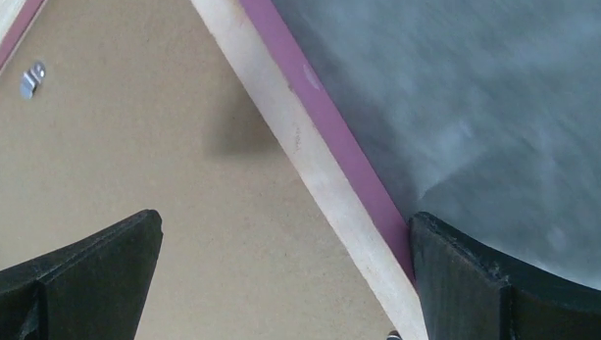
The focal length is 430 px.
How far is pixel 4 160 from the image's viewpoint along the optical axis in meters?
0.25

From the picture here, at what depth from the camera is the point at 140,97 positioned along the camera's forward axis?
18.4cm

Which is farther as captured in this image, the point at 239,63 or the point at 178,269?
the point at 178,269

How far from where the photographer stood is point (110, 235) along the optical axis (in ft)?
0.38

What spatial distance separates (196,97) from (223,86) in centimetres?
1.4

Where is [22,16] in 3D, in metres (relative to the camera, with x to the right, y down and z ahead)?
(-0.130, -0.072, 0.197)

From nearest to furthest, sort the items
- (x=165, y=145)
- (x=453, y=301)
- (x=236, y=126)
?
(x=453, y=301), (x=236, y=126), (x=165, y=145)

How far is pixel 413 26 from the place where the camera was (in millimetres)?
128

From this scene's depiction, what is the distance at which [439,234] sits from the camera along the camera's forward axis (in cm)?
11.7

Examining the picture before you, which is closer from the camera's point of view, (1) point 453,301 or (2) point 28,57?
(1) point 453,301

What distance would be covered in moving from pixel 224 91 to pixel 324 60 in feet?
0.14

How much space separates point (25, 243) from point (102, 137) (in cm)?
12.6

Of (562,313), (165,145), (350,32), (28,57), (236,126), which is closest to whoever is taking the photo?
(562,313)

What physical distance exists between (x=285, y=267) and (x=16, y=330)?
11.4 cm

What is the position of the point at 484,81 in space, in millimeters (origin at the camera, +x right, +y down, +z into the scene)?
(55, -26, 125)

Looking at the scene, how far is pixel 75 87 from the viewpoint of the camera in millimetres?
201

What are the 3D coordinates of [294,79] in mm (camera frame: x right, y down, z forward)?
(-2, -30, 142)

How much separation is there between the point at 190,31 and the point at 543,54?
0.12 m

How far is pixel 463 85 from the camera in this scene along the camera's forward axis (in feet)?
0.42

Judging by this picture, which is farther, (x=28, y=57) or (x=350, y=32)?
(x=28, y=57)

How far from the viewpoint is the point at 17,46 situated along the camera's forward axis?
211mm

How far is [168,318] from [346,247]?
125 mm

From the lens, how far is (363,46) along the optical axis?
0.450 ft
